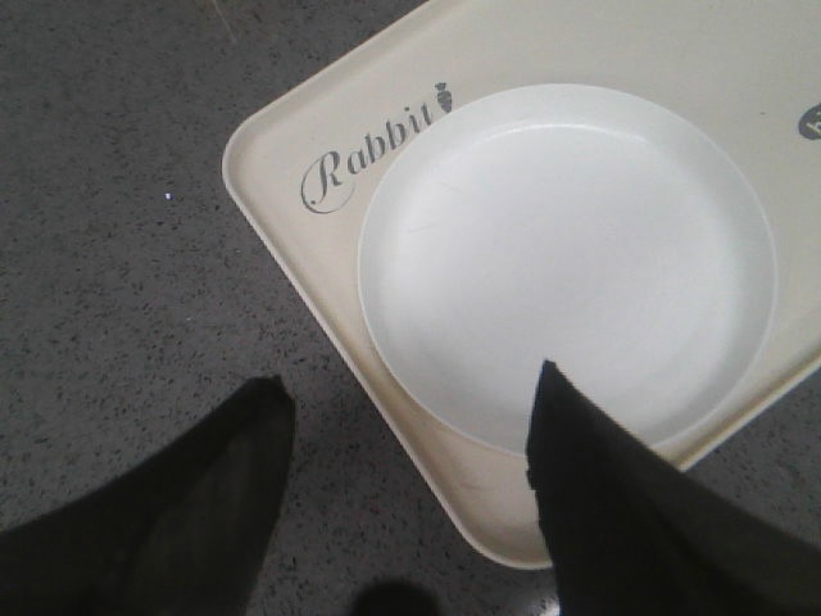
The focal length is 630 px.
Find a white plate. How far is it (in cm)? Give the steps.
Location: (566, 223)
Edge pixels: (360, 282), (773, 251)
Span in the image = √((773 − 360)² + (282 − 251)²) = 414 px
True span ≈ 18.3 cm
Depth = focal length × true span ÷ span in the image = 630 × 18.3 ÷ 414 = 27.8 cm
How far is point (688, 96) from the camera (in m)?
0.32
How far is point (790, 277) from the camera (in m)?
0.29
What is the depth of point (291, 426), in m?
0.12
